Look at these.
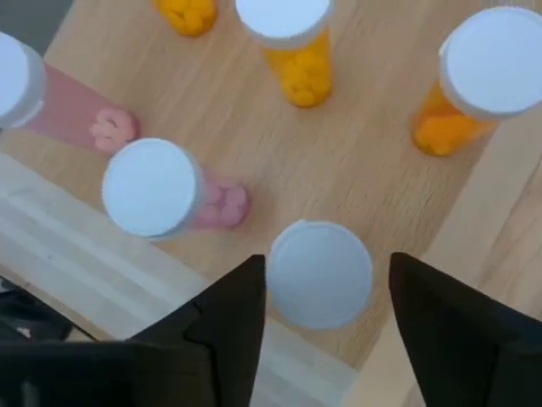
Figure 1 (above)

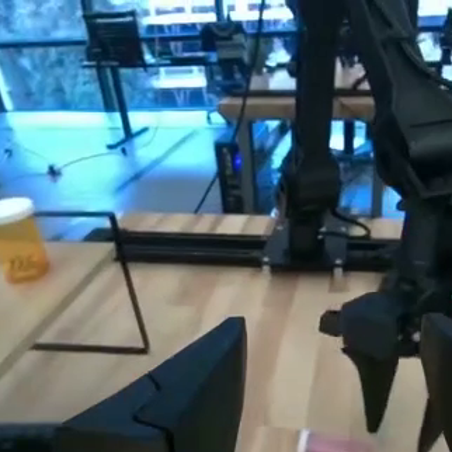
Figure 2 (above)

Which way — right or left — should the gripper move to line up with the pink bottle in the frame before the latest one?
left

